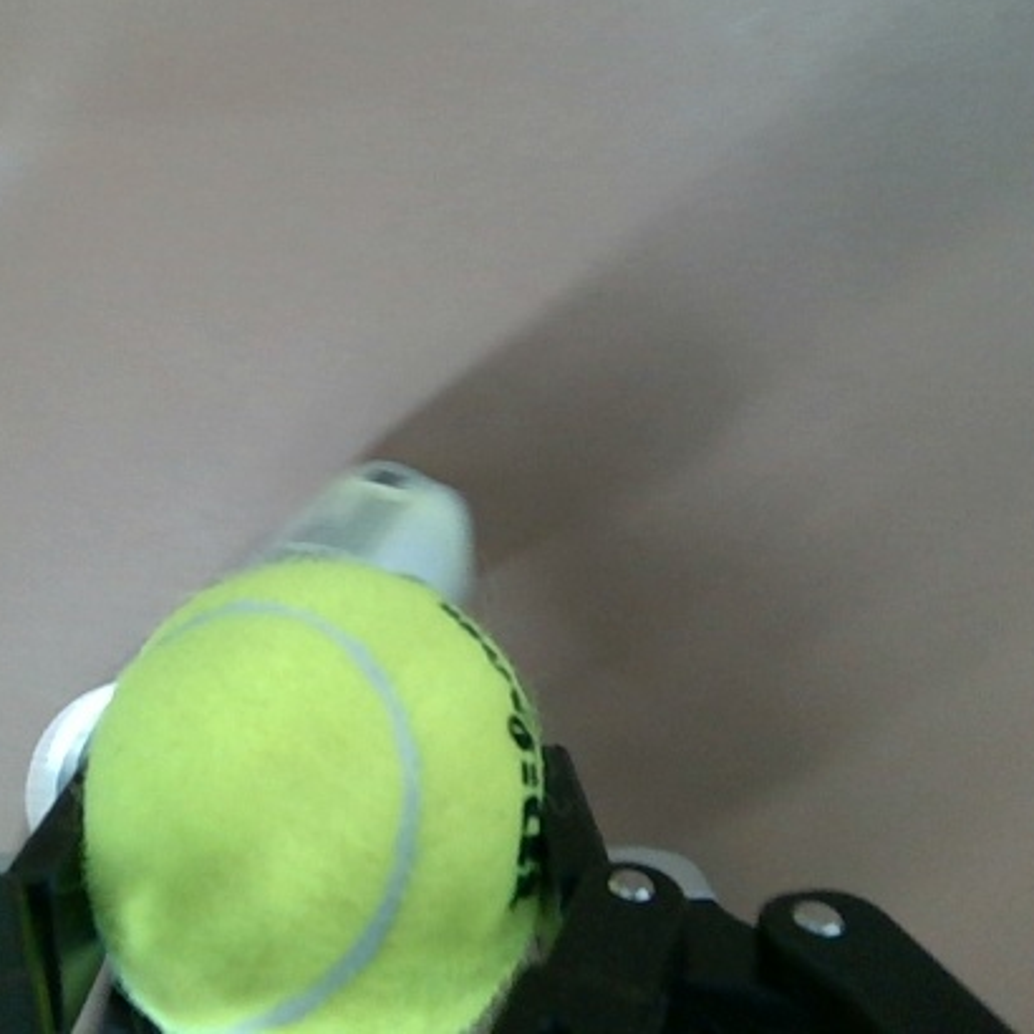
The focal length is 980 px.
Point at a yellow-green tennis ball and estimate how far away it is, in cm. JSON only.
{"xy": [316, 775], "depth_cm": 12.1}
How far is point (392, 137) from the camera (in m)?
0.38
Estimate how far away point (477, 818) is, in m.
0.13
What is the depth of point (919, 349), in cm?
35.5
